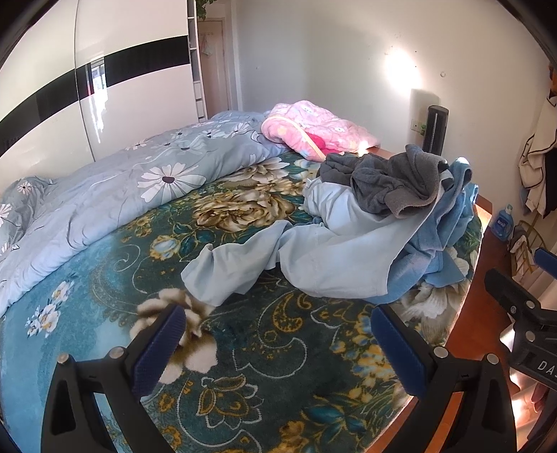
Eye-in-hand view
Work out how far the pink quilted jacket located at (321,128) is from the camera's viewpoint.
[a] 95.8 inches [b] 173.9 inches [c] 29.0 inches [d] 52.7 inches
c
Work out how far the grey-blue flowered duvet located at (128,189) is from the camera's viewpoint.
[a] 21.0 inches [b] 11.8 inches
a
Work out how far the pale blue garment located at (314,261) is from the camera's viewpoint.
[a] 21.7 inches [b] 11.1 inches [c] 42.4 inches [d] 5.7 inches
b
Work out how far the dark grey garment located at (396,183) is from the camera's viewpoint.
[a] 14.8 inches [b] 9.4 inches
b
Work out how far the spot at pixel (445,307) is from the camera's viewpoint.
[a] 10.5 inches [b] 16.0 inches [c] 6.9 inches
a
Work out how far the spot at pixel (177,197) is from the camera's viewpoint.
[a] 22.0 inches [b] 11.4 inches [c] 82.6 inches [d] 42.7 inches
a
